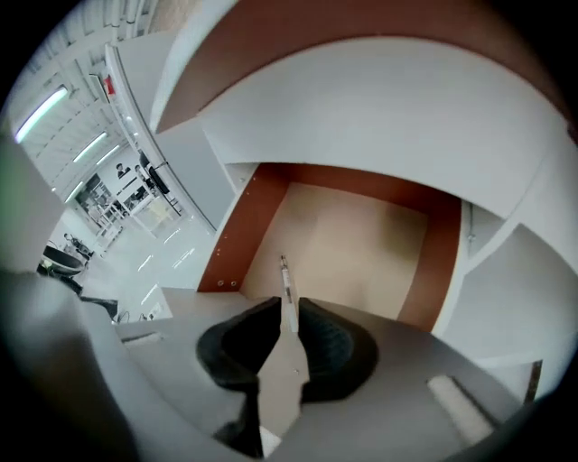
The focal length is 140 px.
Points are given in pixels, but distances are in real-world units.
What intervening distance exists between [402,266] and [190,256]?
4.652ft

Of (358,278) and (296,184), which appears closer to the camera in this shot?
(358,278)

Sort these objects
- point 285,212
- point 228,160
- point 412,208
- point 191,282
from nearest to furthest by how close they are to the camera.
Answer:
1. point 228,160
2. point 412,208
3. point 285,212
4. point 191,282

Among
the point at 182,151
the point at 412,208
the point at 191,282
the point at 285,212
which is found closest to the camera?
the point at 412,208

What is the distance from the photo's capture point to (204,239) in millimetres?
1165

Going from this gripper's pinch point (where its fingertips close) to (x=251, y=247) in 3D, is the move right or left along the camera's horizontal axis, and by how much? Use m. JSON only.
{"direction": "left", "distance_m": 0.071}

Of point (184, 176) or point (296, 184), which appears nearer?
point (296, 184)

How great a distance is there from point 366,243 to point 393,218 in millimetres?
62

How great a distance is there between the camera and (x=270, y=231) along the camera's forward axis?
28.2 cm

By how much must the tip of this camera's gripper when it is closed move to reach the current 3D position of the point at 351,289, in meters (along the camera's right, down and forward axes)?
(0.104, 0.041, 0.088)

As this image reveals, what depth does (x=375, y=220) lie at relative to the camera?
0.677 ft

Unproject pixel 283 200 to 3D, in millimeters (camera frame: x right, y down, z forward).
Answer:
(-16, -63, 292)

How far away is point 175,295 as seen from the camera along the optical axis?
15.2 cm

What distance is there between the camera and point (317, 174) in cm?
24.0

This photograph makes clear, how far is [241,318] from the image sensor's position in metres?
0.066

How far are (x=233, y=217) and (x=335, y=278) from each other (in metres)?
0.193

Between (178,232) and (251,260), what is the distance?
5.517ft

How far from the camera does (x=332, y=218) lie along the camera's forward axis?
239 millimetres

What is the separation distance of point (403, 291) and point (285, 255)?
20.7cm

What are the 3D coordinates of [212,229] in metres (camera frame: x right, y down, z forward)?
(-0.627, 0.001, 1.009)

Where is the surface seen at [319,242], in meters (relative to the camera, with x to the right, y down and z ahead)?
(0.051, 0.023, 0.239)

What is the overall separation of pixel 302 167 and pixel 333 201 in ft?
0.287

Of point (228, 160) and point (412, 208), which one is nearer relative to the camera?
point (228, 160)

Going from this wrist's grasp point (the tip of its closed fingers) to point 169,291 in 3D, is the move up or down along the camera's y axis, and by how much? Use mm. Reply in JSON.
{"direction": "down", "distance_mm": 41}

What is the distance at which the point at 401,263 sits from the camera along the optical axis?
17.2cm

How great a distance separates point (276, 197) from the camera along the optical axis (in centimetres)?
27.6

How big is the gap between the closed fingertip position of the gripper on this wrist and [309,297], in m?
0.132
